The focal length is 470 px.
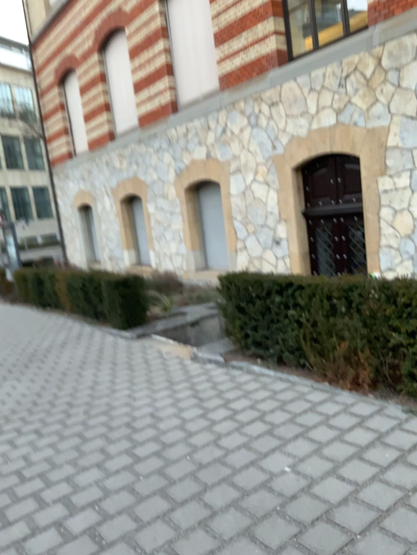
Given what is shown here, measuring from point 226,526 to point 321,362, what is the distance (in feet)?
6.33

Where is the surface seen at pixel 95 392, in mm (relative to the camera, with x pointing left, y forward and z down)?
(975, 4059, 1056)

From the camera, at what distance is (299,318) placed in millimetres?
3902

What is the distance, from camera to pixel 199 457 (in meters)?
2.76

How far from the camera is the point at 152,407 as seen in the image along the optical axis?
142 inches

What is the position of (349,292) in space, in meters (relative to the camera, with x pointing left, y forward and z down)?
(-1.05, 3.45, 0.16)

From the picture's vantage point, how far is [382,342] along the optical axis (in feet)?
10.7

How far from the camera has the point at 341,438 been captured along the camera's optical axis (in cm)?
269

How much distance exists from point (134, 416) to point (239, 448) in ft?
3.43

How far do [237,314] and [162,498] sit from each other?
234 centimetres

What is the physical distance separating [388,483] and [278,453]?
0.61 metres

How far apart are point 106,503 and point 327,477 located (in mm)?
1173

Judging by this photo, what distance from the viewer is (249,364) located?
4.38 m

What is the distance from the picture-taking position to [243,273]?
4.48m

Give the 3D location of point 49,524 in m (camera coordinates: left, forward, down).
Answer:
(0.80, 2.36, 1.29)

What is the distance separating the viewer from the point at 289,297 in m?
3.95

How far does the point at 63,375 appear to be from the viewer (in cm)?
454
